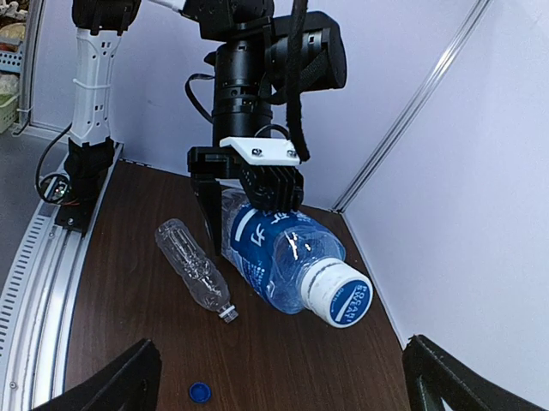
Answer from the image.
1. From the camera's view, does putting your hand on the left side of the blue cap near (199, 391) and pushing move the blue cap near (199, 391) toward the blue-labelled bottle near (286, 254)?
yes
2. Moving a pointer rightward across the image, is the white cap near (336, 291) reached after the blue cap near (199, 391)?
yes
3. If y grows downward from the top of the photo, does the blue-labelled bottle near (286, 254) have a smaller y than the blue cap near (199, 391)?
yes
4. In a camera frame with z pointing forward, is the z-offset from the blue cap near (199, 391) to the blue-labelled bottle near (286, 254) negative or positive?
negative
